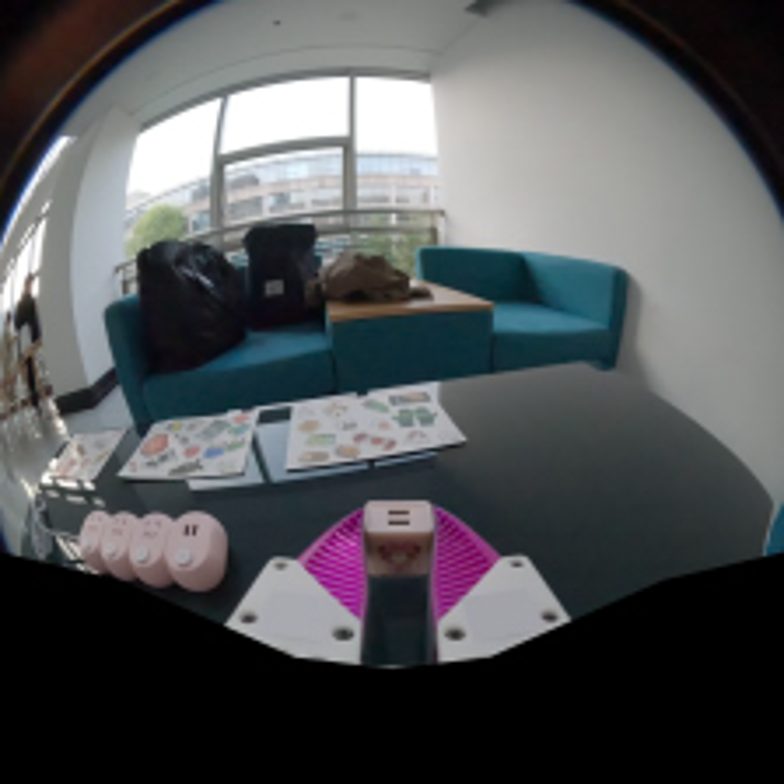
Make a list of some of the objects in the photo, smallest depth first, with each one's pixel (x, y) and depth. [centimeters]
- sticker sheet: [204, 446]; 34.9 cm
- sticker sheet: [390, 421]; 39.7 cm
- black backpack: [190, 299]; 67.0 cm
- teal sofa: [295, 362]; 73.8 cm
- brown bag: [351, 274]; 78.9 cm
- black backpack: [281, 264]; 101.2 cm
- teal sofa: [547, 309]; 120.2 cm

